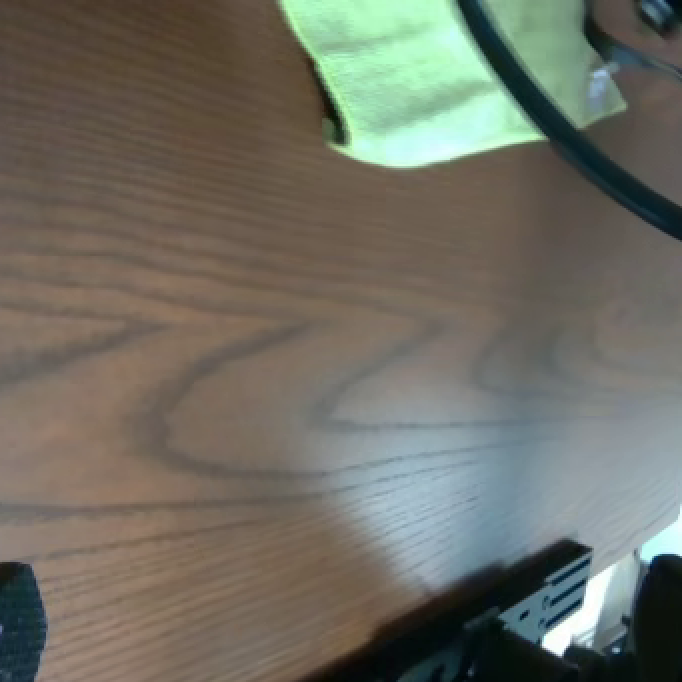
Question: If I wanted my jaws lined up with the green cloth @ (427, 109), how far would I slide sideways?
Answer: Estimate: 51 mm to the right.

Question: Point the gripper at the green cloth: going by the camera picture, up or down?
Answer: Up, in the camera frame.

